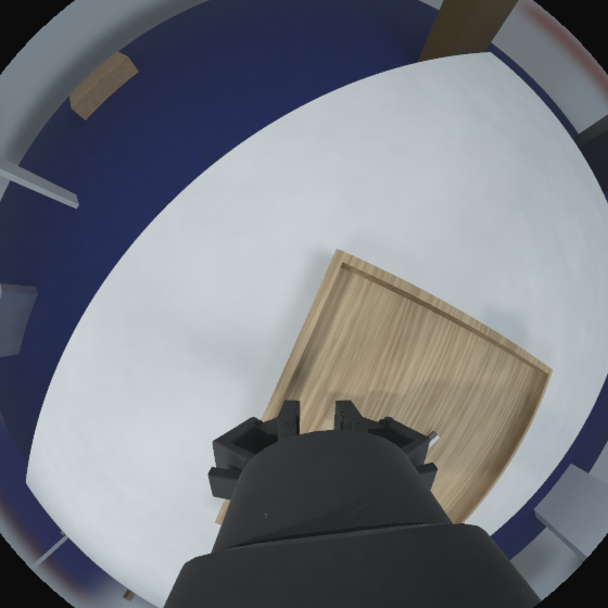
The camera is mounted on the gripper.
<question>Is the spot at (130, 493) nearer the camera than the spot at (187, 117), or is it the reverse?</question>
<answer>the spot at (130, 493)</answer>
<question>How far does the tray at (413, 377) lie from the point of view of this shot?</question>
<answer>0.174 meters</answer>
<question>If I drew a straight line from the spot at (393, 283) to the tray at (413, 377), how long would it be?</question>
<answer>0.081 meters</answer>
